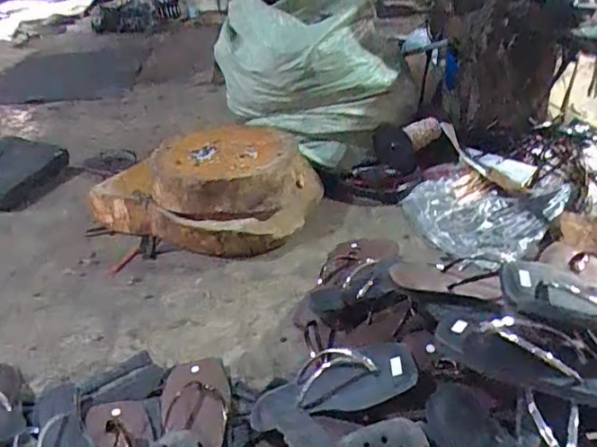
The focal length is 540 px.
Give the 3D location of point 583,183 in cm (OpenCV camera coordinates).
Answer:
(63.5, -8.9, 119.6)

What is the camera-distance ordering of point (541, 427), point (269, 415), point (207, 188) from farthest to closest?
point (207, 188) > point (269, 415) > point (541, 427)

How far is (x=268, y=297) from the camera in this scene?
995 mm

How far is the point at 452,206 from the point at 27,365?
2.973ft

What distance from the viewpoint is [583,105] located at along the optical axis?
1834 millimetres

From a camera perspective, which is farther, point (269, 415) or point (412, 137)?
point (412, 137)

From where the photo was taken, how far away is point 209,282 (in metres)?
1.051

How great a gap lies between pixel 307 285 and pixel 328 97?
2.075ft

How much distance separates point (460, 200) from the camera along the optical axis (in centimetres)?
124.3

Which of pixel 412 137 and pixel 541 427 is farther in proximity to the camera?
pixel 412 137

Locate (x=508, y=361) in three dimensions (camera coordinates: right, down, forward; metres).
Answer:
(0.245, 0.161, 0.625)

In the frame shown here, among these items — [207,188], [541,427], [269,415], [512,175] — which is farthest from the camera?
[512,175]

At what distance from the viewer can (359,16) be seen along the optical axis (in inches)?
56.60

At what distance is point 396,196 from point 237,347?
63.1 centimetres

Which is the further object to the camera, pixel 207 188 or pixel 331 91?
pixel 331 91

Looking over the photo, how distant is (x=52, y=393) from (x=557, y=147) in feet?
4.203

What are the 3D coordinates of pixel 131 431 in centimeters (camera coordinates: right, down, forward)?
(-22.1, 27.6, 71.0)

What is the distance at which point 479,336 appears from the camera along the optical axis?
651 mm

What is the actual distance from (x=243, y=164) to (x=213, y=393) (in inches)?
22.66

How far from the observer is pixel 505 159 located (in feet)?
4.463

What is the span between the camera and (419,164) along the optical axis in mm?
1404

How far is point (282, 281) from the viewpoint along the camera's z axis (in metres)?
1.032

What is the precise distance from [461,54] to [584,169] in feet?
1.584
